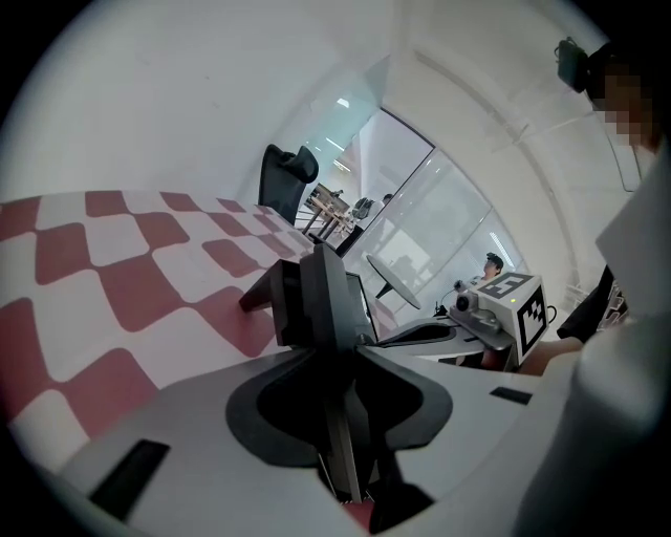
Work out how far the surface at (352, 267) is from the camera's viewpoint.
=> 2.19 m.
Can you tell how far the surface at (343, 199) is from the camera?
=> 2.67 m.
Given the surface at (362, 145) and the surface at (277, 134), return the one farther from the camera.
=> The surface at (362, 145).
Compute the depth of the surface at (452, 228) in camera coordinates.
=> 1.82 m.
